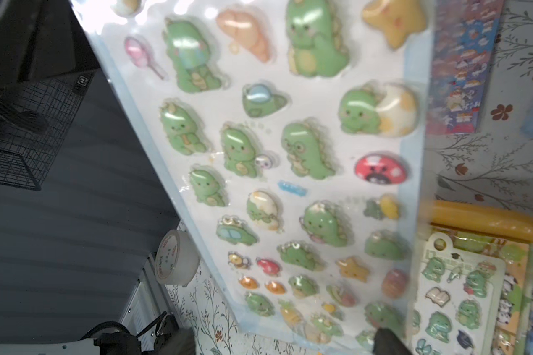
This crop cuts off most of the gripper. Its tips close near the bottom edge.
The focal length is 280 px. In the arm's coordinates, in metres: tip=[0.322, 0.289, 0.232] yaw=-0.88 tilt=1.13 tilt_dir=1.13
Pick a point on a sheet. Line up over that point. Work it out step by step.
Sheet: at (278, 112)
Spot straight below the gripper: (352, 346)
Error right in the image ≈ 0.030 m (measured parallel to the ground, though from here the point appears left of the landing spot)
Error up in the image ≈ 0.052 m
Image right, in the arm's axes = (cos(yaw), sin(yaw)) = (cos(-0.88), sin(-0.88)) = (0.637, -0.771)
Image up, in the arm's axes = (-sin(yaw), cos(yaw)) = (0.771, 0.637)
Move = error right × image right + error up × image up = 0.030 × (0.637, -0.771) + 0.052 × (0.771, 0.637) = (0.059, 0.010) m
New position = tip + move = (0.322, 0.289) + (0.059, 0.010) = (0.381, 0.299) m
Distance to move = √(0.059² + 0.010²) = 0.060 m
Already lined up (within 0.02 m)? 0.060 ≥ 0.02, so no
